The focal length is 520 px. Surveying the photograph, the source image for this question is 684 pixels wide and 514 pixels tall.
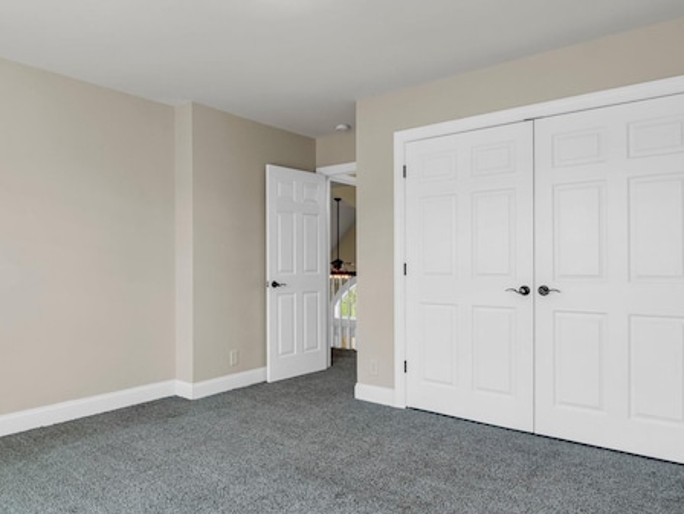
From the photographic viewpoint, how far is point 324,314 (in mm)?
5389

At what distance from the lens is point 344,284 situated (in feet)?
23.6

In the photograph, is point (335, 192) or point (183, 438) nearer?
point (183, 438)

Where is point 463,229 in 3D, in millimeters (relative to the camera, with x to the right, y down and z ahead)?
(859, -193, 3762)

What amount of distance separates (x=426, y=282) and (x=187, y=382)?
7.08ft

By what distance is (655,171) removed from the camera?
308 cm

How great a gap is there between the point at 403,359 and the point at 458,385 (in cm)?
46

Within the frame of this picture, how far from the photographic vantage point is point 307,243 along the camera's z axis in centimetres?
519

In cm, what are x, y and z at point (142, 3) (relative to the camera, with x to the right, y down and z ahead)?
(-103, -131, 263)

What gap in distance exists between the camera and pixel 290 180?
5.03 meters

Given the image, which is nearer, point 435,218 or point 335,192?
point 435,218

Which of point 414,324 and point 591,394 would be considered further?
point 414,324

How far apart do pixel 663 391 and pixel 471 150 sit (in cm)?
190

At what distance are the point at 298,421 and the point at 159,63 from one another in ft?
8.71

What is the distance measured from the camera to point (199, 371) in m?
4.27

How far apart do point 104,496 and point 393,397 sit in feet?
7.45

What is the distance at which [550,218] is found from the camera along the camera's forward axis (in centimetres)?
341

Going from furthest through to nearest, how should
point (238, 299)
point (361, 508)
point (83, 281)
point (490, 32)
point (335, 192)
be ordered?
point (335, 192) → point (238, 299) → point (83, 281) → point (490, 32) → point (361, 508)

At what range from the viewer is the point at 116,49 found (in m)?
3.17

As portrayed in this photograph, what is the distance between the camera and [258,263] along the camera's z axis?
16.0ft

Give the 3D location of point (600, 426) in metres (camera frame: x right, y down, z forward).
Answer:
(1.57, 1.04, 3.24)

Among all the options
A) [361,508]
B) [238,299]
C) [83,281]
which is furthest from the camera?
[238,299]

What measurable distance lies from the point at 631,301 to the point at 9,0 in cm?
378
